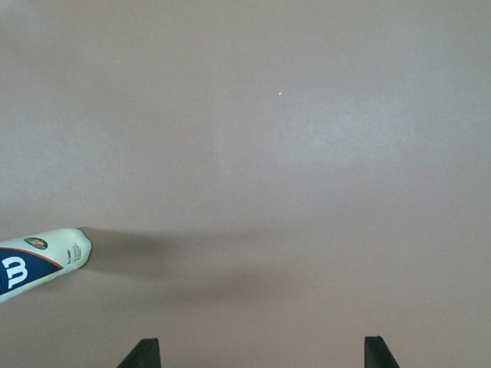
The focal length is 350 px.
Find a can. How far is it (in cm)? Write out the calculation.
Location: (37, 260)
Endpoints: (28, 237), (47, 281)
Size in pixels = sqrt((47 - 28)^2 + (281 - 237)^2) = 48 px
True size: about 6.7 cm
Distance from the camera = focal length * true size / size in pixels = 350 * 6.7 / 48 = 48.9 cm
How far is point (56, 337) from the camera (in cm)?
61.8
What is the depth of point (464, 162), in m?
0.582
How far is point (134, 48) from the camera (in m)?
0.563
